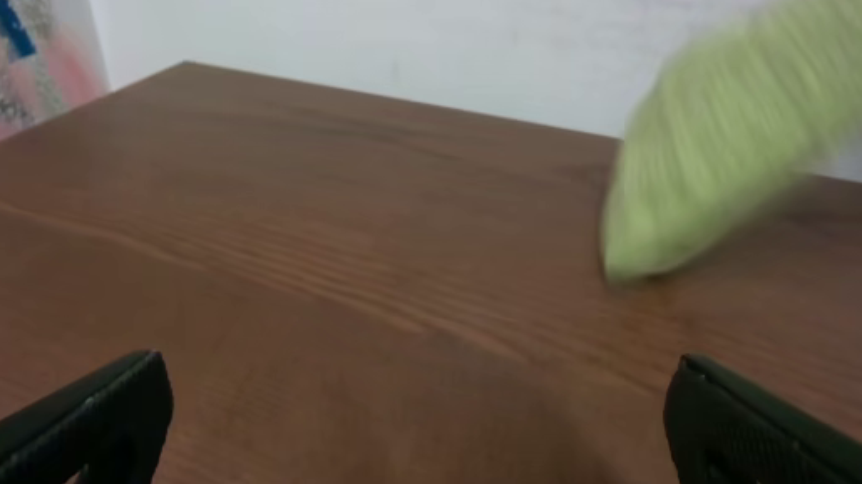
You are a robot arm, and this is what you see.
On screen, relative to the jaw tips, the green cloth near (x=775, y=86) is higher.
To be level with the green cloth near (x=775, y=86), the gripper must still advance 23.9 centimetres.
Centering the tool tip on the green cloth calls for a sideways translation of 21.1 centimetres right.
